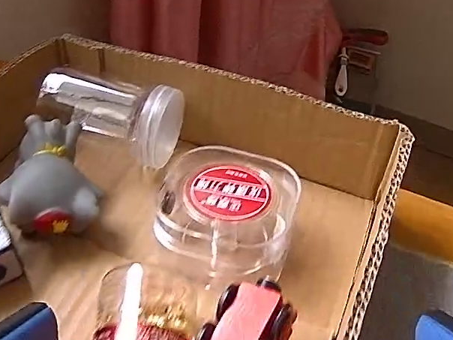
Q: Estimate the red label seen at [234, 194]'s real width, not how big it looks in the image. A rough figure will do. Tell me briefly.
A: Roughly 45 mm.
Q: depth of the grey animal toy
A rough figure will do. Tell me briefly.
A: It's about 286 mm away.
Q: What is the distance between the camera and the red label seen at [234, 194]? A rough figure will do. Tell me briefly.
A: The depth is 298 mm.
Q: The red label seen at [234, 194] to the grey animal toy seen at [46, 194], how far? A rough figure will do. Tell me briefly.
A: I get 101 mm.
